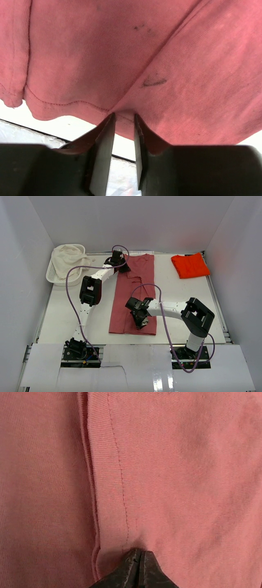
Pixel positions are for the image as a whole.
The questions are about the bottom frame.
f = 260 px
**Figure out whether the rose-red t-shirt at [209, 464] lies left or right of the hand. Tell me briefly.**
Right, judging by the image.

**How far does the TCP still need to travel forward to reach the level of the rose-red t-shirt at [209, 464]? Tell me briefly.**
Around 5.4 centimeters forward.

